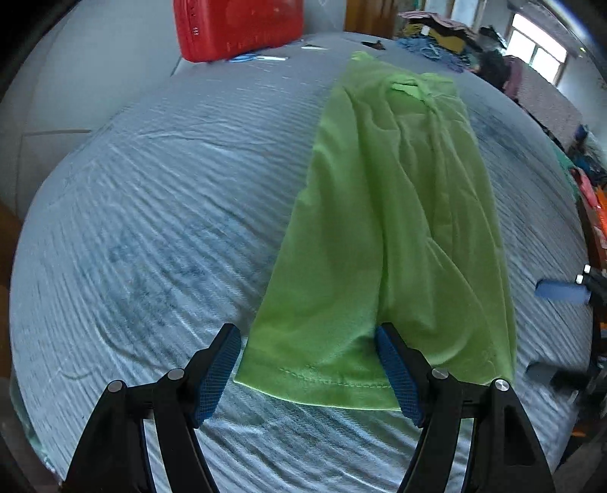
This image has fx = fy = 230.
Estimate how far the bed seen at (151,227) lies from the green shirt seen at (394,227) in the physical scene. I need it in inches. About 7.0 in.
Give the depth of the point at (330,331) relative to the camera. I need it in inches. Looks like 4.5 in.
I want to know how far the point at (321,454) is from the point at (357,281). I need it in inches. 4.0 in or so.
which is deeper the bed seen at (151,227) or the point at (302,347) That's the bed seen at (151,227).
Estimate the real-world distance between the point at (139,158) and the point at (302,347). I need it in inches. The distance is about 9.9 in.
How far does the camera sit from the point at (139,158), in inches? About 7.5 in from the camera.
